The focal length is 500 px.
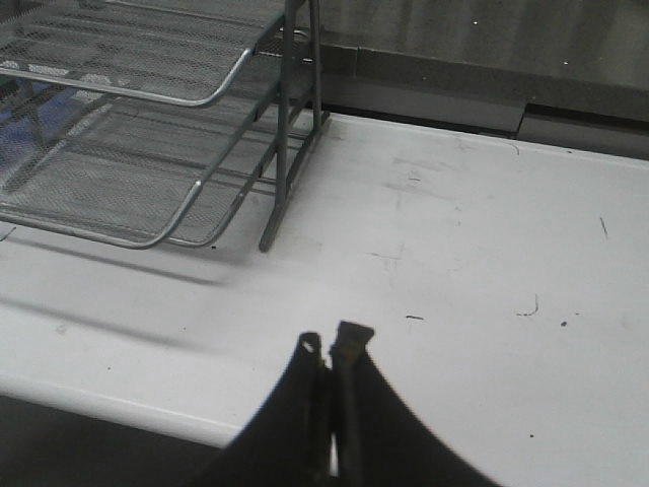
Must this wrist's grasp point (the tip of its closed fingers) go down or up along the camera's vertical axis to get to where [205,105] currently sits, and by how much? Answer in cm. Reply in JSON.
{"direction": "up", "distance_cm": 12.6}

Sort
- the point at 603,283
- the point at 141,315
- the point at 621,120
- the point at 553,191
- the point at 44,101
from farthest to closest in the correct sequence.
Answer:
1. the point at 621,120
2. the point at 553,191
3. the point at 44,101
4. the point at 603,283
5. the point at 141,315

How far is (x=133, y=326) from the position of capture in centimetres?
40.5

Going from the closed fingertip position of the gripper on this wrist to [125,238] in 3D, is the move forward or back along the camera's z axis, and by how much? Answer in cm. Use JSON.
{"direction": "forward", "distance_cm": 23.1}

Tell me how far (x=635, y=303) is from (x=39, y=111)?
2.043 ft

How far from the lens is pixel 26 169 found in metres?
0.520

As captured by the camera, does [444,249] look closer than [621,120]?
Yes

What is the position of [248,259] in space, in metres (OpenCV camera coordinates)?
(-0.068, 0.026, 0.472)

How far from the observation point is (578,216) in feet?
1.821

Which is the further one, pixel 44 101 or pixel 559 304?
pixel 44 101

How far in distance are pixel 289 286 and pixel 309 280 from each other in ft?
0.066

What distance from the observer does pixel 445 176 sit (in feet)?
1.971

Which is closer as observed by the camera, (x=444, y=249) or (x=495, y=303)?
(x=495, y=303)

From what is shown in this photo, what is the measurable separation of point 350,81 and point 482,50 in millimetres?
172

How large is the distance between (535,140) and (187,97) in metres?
0.483

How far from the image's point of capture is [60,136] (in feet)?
1.834

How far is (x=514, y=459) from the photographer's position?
341 millimetres

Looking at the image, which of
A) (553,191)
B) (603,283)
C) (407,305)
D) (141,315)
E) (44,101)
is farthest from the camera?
(553,191)

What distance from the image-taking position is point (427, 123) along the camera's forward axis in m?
0.685

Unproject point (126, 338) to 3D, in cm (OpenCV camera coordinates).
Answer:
(-15.3, 8.4, 39.5)

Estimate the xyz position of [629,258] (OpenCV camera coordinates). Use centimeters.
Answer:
(31.0, 2.6, 50.7)

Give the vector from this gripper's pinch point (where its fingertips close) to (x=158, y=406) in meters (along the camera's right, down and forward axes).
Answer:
(-0.118, 0.091, 0.238)

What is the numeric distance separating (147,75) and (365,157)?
29.4 cm

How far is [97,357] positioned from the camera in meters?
0.381

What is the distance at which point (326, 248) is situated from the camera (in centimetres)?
49.2

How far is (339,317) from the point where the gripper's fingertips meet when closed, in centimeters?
31.3

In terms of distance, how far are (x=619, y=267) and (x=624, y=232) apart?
0.063 meters
